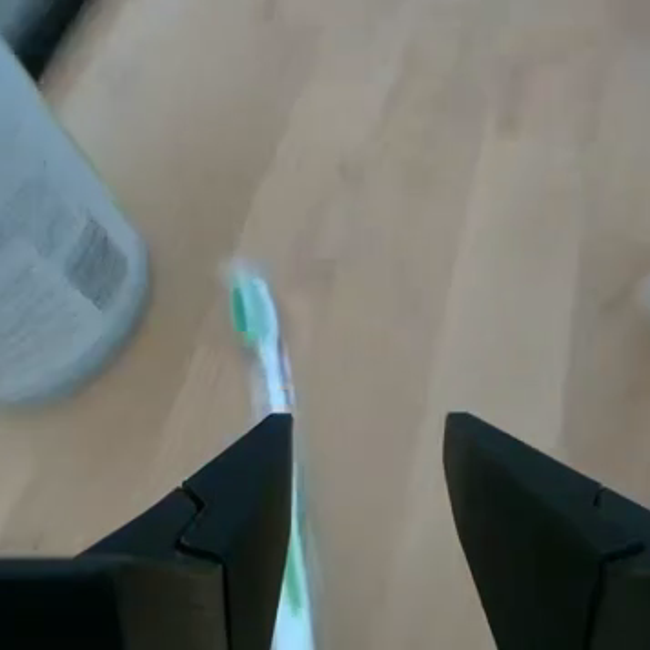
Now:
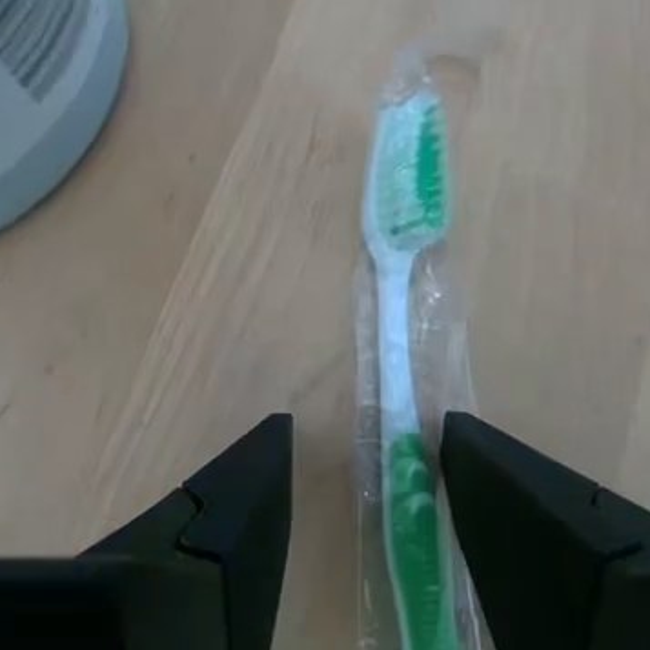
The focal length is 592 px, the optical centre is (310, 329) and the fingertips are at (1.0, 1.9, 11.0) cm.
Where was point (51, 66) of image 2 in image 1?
[107, 299]
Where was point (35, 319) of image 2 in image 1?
[96, 436]
